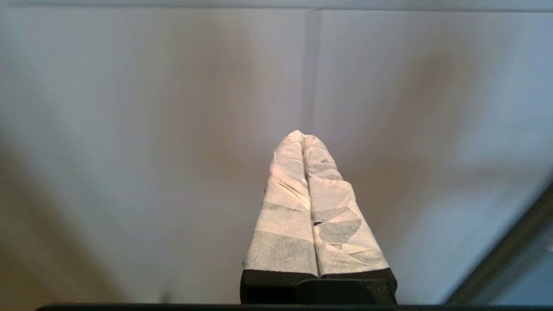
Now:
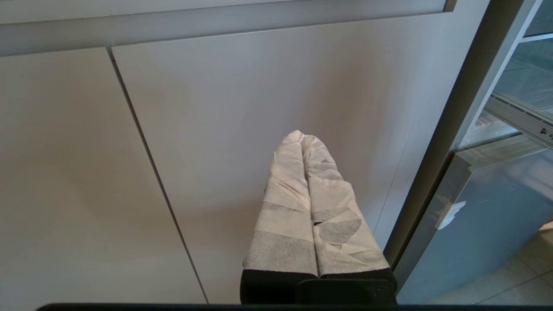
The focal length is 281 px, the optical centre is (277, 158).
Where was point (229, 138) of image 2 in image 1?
[384, 104]
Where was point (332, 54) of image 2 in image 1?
[497, 41]
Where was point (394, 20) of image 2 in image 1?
out of view
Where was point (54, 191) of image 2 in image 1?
[253, 120]
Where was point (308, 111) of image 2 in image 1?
[457, 91]
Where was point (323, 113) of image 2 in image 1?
[469, 96]
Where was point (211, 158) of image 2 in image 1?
[364, 118]
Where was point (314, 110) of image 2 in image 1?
[463, 92]
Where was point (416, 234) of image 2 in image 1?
[527, 245]
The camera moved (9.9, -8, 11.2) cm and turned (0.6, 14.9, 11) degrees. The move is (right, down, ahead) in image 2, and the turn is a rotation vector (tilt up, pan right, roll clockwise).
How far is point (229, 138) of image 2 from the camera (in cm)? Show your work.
In image 1: (384, 104)
Lens distortion: small
Without the rotation = (384, 104) rotated by (-0.6, -14.9, -11) degrees = (296, 98)
Parallax in x = 296 − 229 = 67 px
Pixels from centre = 296 − 277 = 19 px
Depth = (focal length × move right − pixels from centre × move ahead) ÷ parallax = (281 × 9.9 − 19 × 11.2) ÷ 67 = (2781.9 − 212.8) ÷ 67 = 2569.1 ÷ 67 = 38.3 cm
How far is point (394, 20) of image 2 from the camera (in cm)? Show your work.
In image 1: out of view, so can't triangulate
Estimated depth ≈ 36.2 cm
